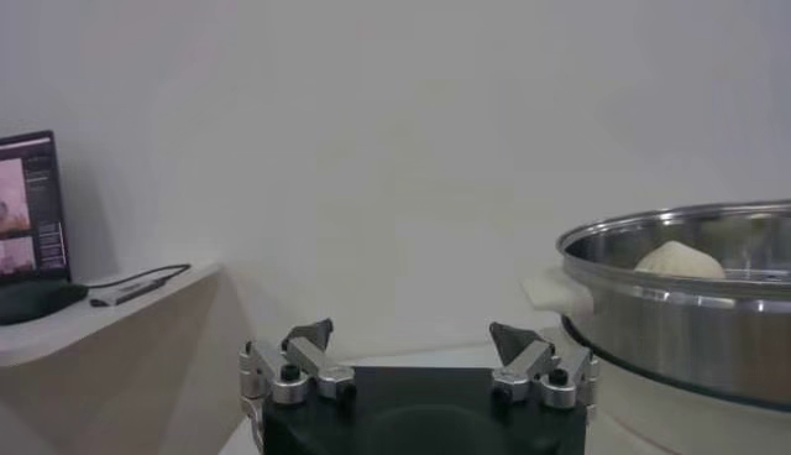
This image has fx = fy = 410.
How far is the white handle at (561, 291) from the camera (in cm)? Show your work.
Real span ≈ 5.0 cm
Endpoints: (524, 291), (588, 291)
Apparent span = 588 − 524 = 64 px
Depth = focal length × real span ÷ apparent span = 410 × 5.0 ÷ 64 = 32.0 cm
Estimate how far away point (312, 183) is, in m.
0.679
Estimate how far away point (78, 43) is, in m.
0.688
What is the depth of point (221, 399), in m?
0.752
